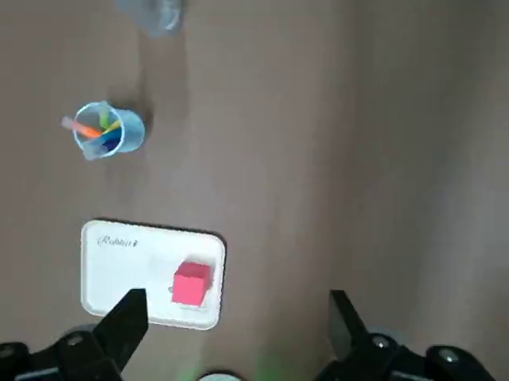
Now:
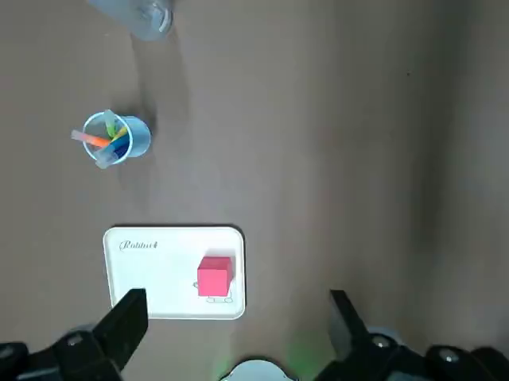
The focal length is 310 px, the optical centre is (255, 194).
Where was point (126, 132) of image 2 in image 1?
[118, 126]
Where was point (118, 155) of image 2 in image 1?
[108, 149]
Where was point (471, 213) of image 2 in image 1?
[455, 251]
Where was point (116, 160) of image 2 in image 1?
[105, 153]
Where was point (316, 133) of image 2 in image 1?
[311, 152]
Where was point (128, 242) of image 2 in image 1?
[107, 238]
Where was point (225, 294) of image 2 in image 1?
[199, 303]
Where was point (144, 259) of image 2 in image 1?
[121, 257]
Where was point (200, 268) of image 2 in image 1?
[177, 273]
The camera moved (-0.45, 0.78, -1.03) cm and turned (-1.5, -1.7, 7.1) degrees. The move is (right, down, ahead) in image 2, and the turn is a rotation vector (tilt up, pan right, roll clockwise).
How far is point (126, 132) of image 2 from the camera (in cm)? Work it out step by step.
Same point in image 1: (118, 126)
Lens distortion: small
Without the rotation = (118, 126) rotated by (1.5, 1.7, -7.1) degrees = (120, 135)
Disparity in x = 120 − 126 = -6 px, too small to triangulate
Estimated depth ≈ 56.7 cm
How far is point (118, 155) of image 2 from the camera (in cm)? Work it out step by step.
Same point in image 1: (108, 149)
Lens distortion: small
Without the rotation = (108, 149) rotated by (1.5, 1.7, -7.1) degrees = (114, 159)
Disparity in x = 114 − 118 = -4 px, too small to triangulate
Estimated depth ≈ 54.7 cm
